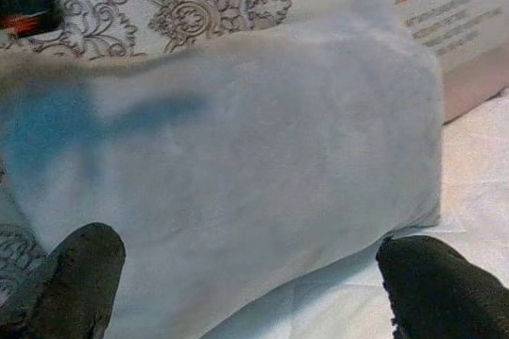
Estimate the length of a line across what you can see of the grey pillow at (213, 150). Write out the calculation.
Physical size ≈ 34.8 cm
Edges: (37, 235), (424, 50)
Size in pixels = √((424 − 37)² + (235 − 50)²) = 429 px
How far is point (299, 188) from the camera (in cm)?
29.8
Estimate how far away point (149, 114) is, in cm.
24.8
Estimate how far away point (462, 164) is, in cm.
50.1
